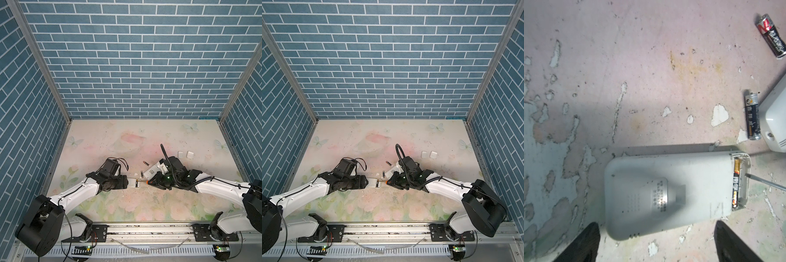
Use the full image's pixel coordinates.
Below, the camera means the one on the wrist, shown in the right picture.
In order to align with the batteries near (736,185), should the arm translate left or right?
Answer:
Looks like right.
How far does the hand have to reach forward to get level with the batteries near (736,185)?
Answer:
Roughly 4.3cm ahead of the tips.
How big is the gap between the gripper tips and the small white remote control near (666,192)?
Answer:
Close to 2.4cm.
